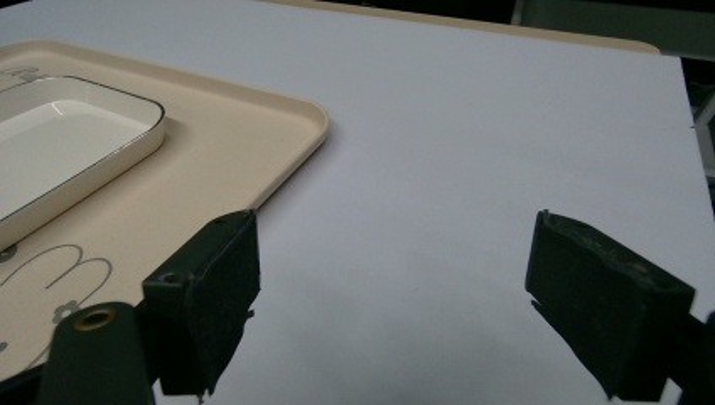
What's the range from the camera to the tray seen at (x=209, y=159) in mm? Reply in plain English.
About 236 millimeters.

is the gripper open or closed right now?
it's open

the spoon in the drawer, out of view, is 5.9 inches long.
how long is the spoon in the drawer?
5.9 inches

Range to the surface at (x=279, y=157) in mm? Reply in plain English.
That's 233 millimeters.

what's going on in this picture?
a gripper with two dark fingers is over a white tabletop, with a beige tray on the left holding a white dish with a dark rim.

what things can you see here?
a beige tray, a white dish, a white tabletop, dark gripper fingers

